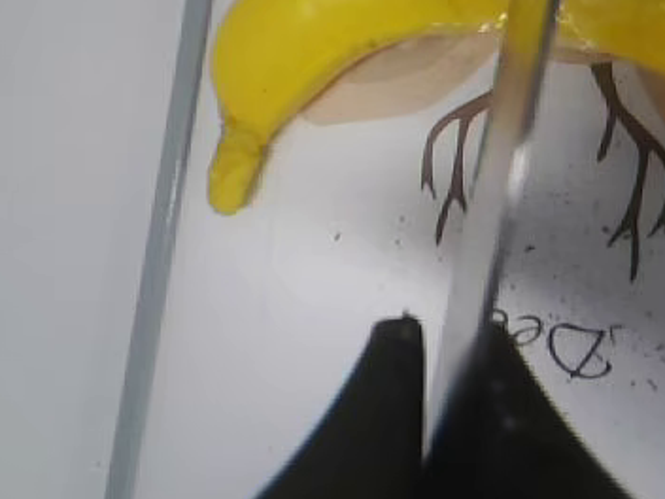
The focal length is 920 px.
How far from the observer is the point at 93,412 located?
11.38 inches

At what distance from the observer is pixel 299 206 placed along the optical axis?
263mm

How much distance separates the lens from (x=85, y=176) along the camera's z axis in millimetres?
281

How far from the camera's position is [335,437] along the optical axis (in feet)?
0.30

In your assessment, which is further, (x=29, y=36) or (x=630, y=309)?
(x=29, y=36)

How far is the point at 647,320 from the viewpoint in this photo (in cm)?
24.6

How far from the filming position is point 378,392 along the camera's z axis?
0.10 m

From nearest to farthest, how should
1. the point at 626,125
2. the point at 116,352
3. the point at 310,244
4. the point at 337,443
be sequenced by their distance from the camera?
the point at 337,443 < the point at 626,125 < the point at 310,244 < the point at 116,352

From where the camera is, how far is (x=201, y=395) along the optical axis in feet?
0.91

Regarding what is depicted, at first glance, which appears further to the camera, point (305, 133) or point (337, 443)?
point (305, 133)

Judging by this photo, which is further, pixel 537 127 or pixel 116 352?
pixel 116 352

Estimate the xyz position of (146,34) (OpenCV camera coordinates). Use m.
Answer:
(-0.054, -0.062, 0.271)

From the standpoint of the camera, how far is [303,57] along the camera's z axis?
230mm

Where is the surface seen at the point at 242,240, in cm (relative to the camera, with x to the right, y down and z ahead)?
(-2.5, -0.3, 26.8)

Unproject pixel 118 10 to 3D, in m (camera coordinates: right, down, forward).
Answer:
(-0.062, -0.070, 0.272)

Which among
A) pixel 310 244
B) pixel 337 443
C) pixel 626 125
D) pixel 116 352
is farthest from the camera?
pixel 116 352

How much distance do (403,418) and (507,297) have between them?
0.16 meters

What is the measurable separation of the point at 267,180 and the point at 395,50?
52mm

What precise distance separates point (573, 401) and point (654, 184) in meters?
0.06

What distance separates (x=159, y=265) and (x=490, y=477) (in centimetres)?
20.0

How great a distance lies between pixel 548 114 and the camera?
0.801 ft

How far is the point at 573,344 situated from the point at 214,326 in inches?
3.97
